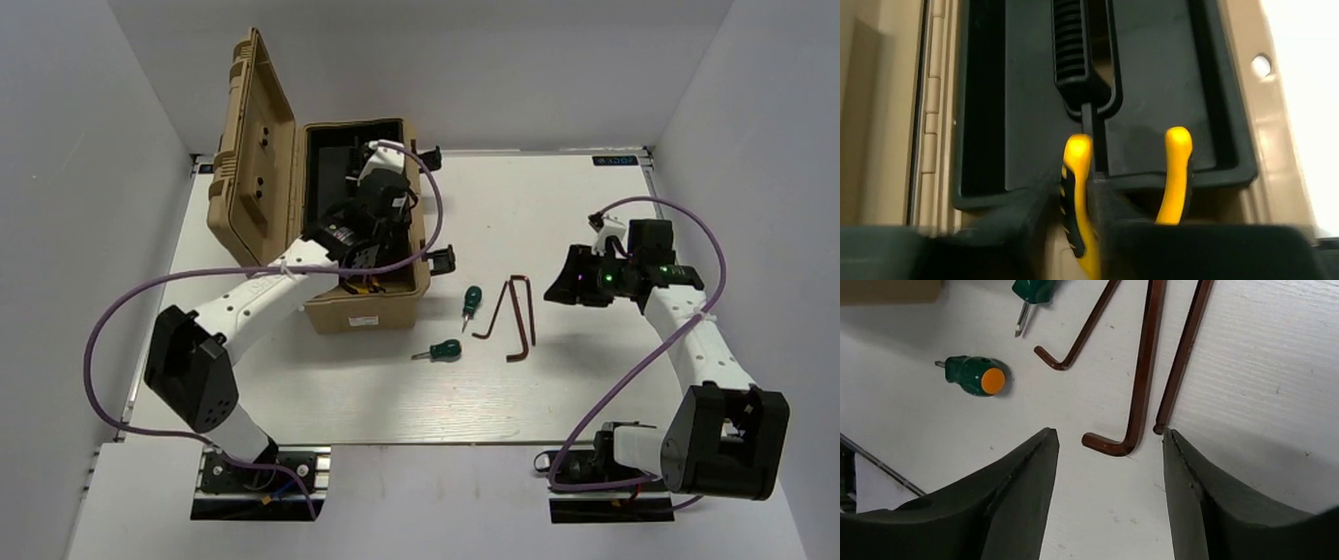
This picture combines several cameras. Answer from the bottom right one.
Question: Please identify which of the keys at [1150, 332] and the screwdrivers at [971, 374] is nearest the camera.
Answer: the keys

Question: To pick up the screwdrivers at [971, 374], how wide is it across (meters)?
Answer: 0.030 meters

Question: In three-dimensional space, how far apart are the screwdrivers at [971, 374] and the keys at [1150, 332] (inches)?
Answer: 6.2 inches

